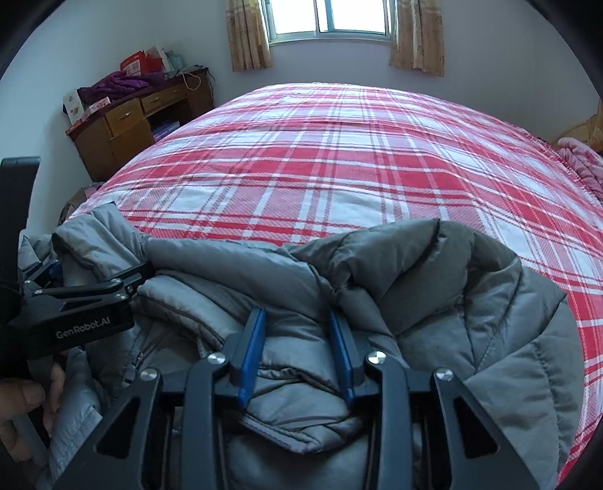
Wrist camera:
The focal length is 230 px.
checking depth order, point [176, 83] or point [323, 340] nearer the camera? I'd say point [323, 340].
Depth of point [136, 316] minus depth of point [300, 444]? That's about 0.053m.
Which is nearer to the camera, would you say: point [297, 444] or point [294, 196]? point [297, 444]
What's the distance from my viewpoint to point [287, 321]? Somewhere near 0.113m.
